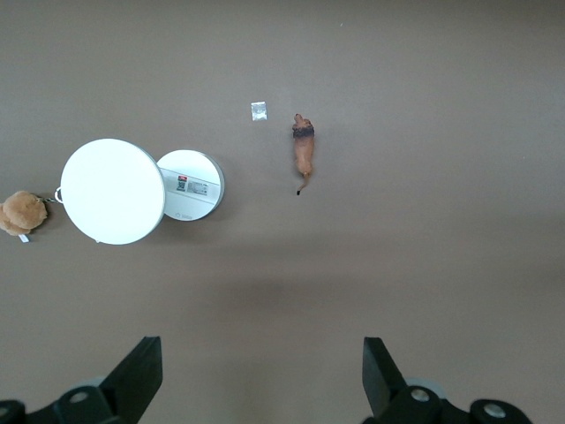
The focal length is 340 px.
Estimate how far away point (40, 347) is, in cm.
63.9
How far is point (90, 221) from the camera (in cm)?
38.0
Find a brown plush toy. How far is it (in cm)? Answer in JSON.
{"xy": [22, 211], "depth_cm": 56.6}
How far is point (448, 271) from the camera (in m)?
0.619
